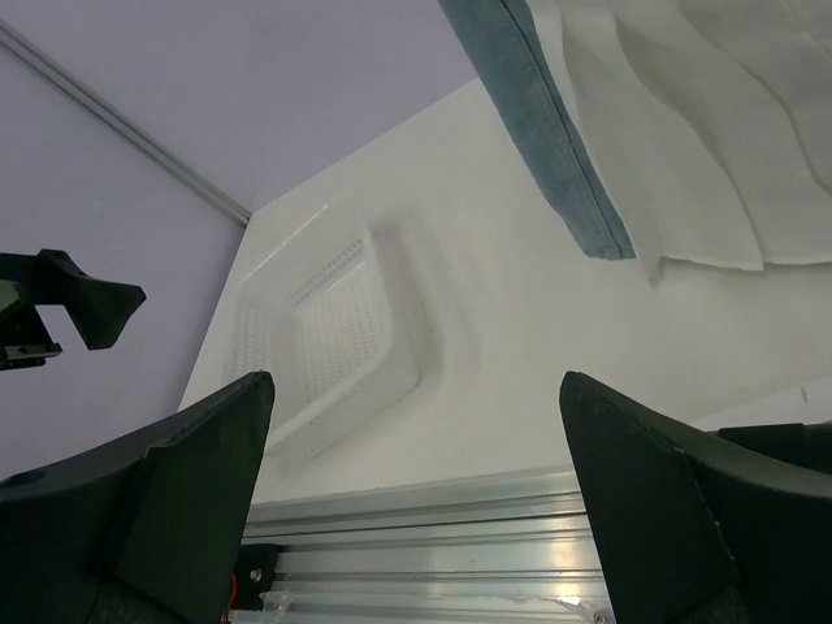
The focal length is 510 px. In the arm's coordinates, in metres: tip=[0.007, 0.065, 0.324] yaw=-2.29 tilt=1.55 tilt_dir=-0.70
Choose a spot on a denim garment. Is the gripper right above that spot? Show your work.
Denim garment: at (495, 29)
Where the gripper would land: (695, 574)
Error right in the image: about 0.027 m (as if seen from straight overhead; perspective puts the point's pixel left of the landing spot)
Error up in the image: about 0.337 m
Image right, in the arm's axes = (cos(yaw), sin(yaw)) = (cos(-2.29), sin(-2.29)) = (-0.659, -0.752)
Image up, in the arm's axes = (-sin(yaw), cos(yaw)) = (0.752, -0.659)
Move = error right * image right + error up * image up = 0.027 * (-0.659, -0.752) + 0.337 * (0.752, -0.659) = (0.236, -0.242) m
Target = tip + move = (0.007, 0.065) + (0.236, -0.242) = (0.243, -0.177) m
Distance to move = sqrt(0.236^2 + (-0.242)^2) = 0.338 m
Lined up (within 0.02 m)? 0.338 >= 0.02, so no
